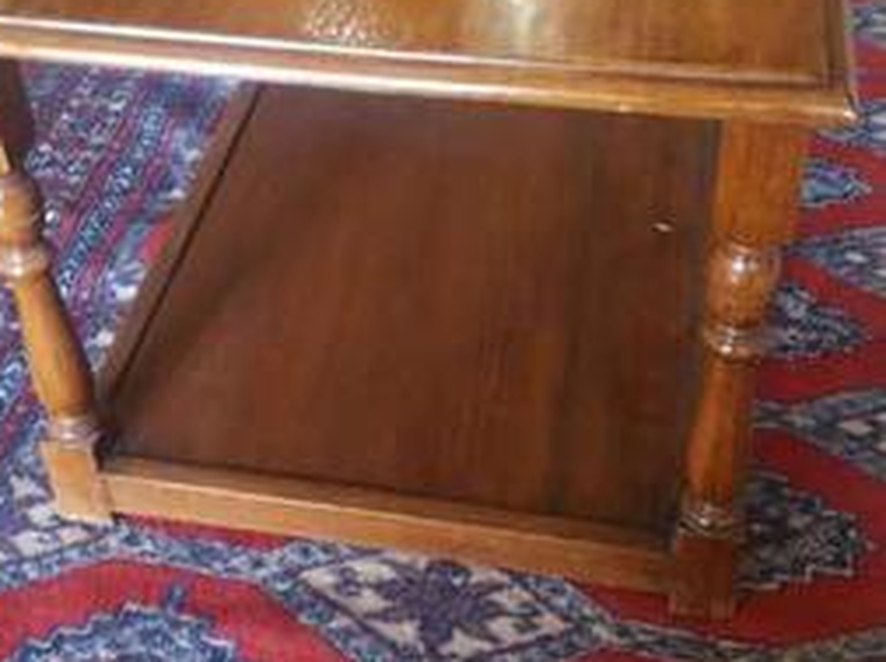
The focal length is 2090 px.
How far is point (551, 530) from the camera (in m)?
1.462
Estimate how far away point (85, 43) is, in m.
1.253
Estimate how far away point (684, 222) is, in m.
1.715
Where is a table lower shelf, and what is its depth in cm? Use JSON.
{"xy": [425, 334], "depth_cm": 162.8}
